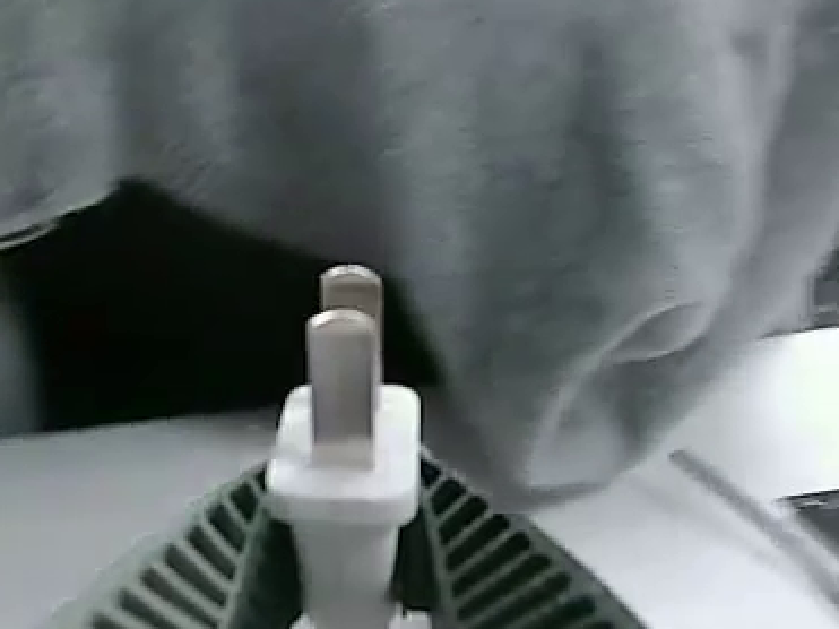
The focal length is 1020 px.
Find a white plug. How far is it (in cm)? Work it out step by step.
Pixel: (342, 480)
Opposite edges: (267, 498), (413, 517)
Span in the image = √((413 − 267)² + (517 − 498)²) = 147 px
Actual span ≈ 1.6 cm
Distance from the camera = focal length × actual span / span in the image = 1020 × 1.6 / 147 = 11.1 cm
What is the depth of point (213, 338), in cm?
48.8
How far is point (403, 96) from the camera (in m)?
0.401
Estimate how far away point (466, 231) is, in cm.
40.4
